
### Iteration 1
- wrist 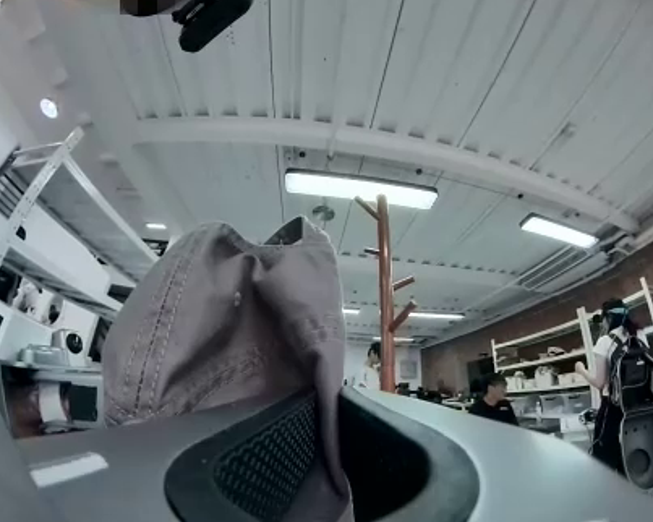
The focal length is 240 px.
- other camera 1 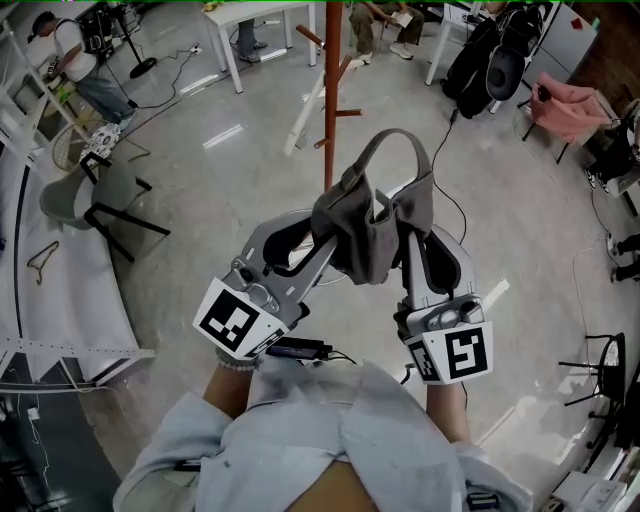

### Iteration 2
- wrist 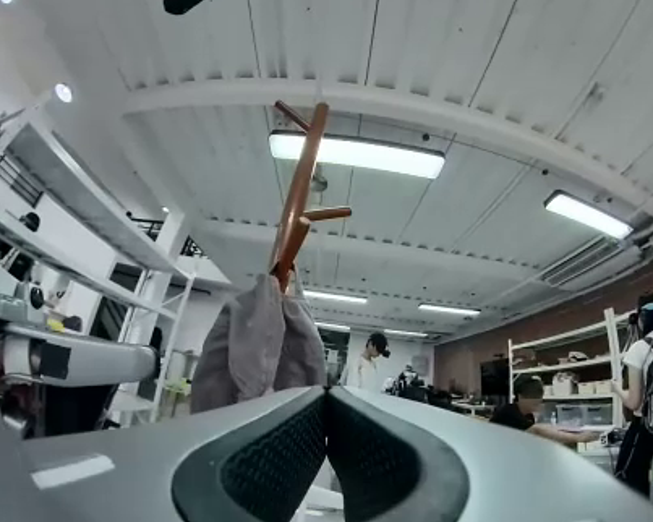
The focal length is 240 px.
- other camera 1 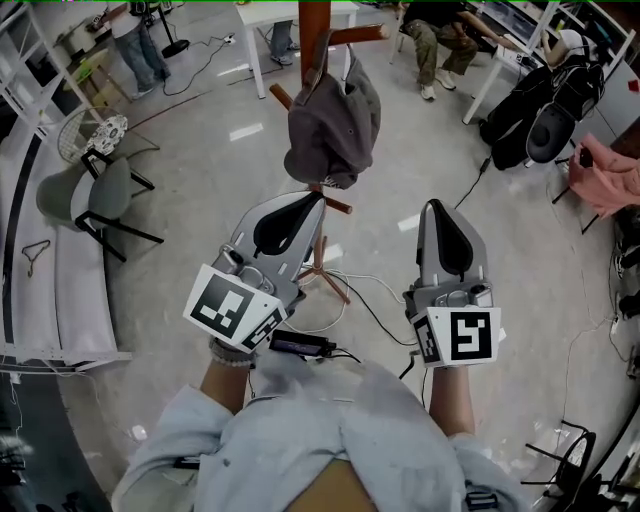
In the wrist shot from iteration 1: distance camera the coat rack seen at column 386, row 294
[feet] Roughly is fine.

Estimated at 2 ft.

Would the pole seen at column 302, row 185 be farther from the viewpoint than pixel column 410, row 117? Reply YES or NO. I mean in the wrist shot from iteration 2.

NO

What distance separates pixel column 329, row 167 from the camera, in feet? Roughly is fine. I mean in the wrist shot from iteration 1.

Pixel column 329, row 167 sits about 7 ft away.

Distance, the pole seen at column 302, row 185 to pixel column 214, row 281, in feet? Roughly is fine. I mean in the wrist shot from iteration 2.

Around 17 ft, point to point.

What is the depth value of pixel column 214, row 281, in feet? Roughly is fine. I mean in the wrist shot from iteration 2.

I'd say 16 ft.

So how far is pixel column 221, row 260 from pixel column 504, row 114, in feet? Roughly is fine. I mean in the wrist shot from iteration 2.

About 16 ft apart.

